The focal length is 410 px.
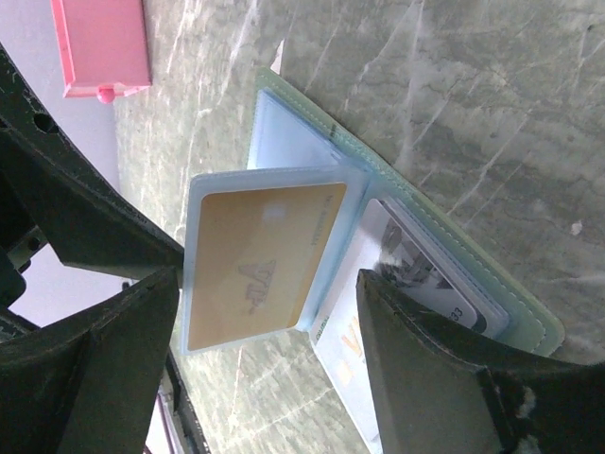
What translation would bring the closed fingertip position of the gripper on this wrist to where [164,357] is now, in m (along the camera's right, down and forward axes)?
(-0.031, 0.024, -0.019)

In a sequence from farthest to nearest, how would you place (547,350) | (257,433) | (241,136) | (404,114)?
(257,433), (241,136), (404,114), (547,350)

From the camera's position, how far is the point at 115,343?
92mm

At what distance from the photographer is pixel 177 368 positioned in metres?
0.532

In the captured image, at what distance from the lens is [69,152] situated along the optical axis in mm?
150

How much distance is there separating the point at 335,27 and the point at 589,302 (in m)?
0.125

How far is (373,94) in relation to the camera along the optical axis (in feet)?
0.482

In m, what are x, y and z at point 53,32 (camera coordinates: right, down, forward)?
(-0.359, -0.280, 0.566)

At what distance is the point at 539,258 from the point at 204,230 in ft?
0.312

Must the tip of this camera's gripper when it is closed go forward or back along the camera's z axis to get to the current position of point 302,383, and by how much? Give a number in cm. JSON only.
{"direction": "forward", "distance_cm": 8.1}

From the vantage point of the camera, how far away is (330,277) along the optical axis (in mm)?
176

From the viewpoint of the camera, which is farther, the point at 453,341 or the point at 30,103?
the point at 30,103

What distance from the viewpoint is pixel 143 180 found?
0.532 meters

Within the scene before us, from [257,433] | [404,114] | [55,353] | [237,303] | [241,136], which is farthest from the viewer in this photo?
[257,433]

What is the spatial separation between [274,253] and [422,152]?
6.2 cm

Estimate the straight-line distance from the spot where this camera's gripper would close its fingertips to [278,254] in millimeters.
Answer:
10

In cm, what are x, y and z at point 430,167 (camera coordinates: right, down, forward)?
(4.0, -1.9, 13.1)

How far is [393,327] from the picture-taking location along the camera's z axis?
0.101 m

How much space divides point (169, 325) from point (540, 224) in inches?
4.47

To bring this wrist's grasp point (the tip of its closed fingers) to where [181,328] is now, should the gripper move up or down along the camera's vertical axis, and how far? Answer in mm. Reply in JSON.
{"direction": "down", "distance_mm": 23}

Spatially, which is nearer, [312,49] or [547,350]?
[547,350]

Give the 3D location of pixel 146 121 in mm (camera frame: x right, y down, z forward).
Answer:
(-180, -121, 462)

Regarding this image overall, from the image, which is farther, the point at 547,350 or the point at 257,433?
the point at 257,433

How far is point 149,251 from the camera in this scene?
150 millimetres

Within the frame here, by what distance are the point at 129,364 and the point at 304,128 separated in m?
0.120

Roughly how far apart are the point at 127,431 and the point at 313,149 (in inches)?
4.87

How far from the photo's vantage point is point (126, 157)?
2.012 feet
